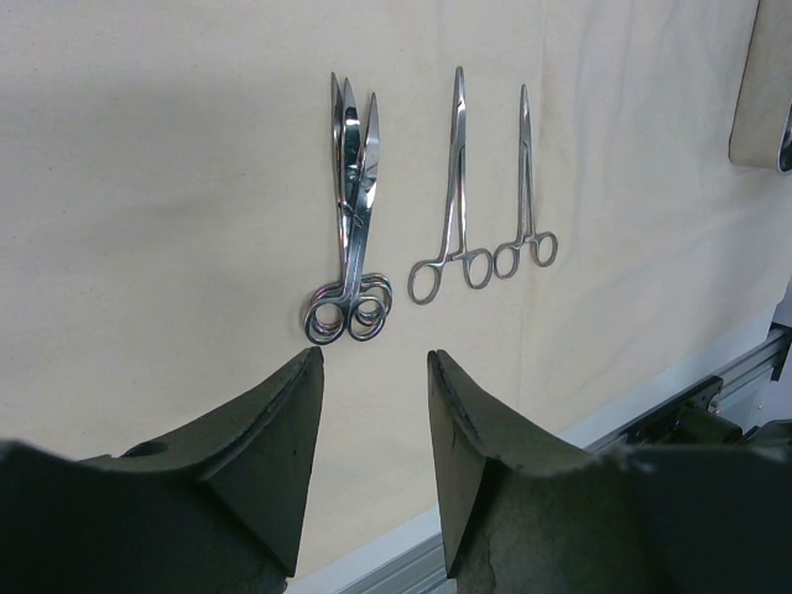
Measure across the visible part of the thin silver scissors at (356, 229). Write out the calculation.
True span ≈ 12.7 cm
Endpoints: (346, 328), (372, 95)
Span in pixels = √((372 − 346)² + (328 − 95)²) = 234 px
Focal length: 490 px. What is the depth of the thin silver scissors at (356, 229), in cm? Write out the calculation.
Distance from the camera = focal length × true span ÷ span in pixels = 490 × 12.7 ÷ 234 = 26.6 cm
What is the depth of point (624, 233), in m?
0.41
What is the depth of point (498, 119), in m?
0.30
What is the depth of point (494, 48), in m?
0.28
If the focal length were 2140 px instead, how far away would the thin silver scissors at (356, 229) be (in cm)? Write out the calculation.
Distance from the camera = focal length × true span ÷ span in pixels = 2140 × 12.7 ÷ 234 = 116.1 cm
